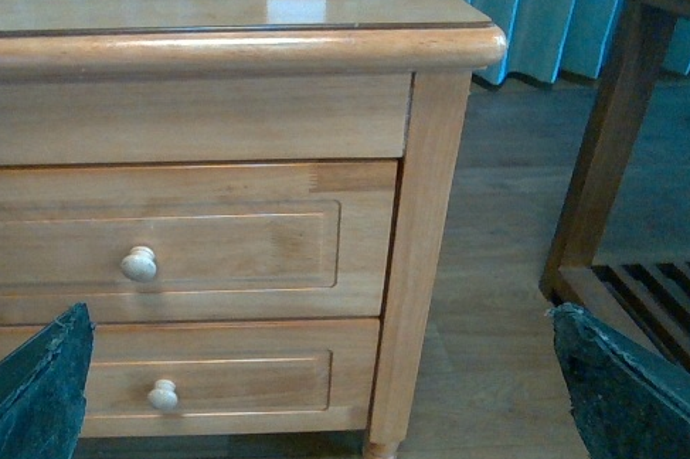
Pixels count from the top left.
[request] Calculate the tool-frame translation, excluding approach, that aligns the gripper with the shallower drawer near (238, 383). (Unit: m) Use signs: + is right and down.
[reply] [-0.035, 0.333]
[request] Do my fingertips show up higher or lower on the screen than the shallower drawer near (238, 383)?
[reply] higher
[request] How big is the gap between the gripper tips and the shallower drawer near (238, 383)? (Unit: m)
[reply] 0.434
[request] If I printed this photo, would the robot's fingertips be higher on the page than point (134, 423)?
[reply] yes
